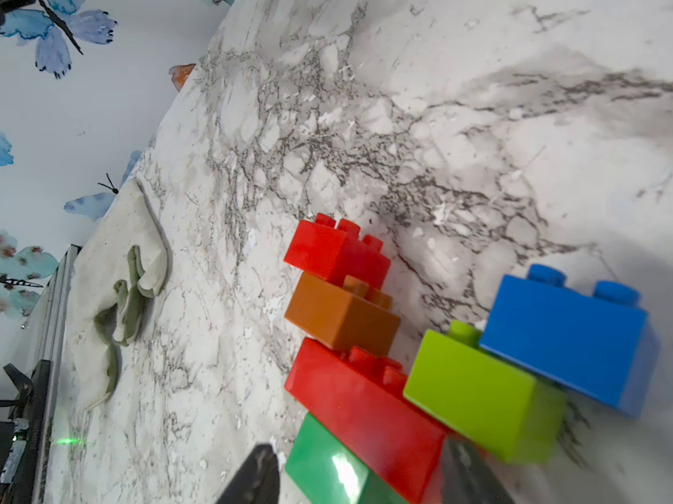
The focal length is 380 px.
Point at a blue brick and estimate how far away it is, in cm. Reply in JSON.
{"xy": [582, 340], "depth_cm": 8.2}
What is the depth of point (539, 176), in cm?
13.8
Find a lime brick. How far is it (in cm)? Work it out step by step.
Pixel: (476, 392)
Opposite edges: (462, 434), (507, 363)
Apparent size = √((507 - 462)² + (434 - 363)²) = 84 px
Real size ≈ 1.9 cm
Depth = focal length · real size / apparent size = 380 · 1.9 / 84 = 8.6 cm
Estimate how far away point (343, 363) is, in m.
0.123
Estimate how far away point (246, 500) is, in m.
0.075
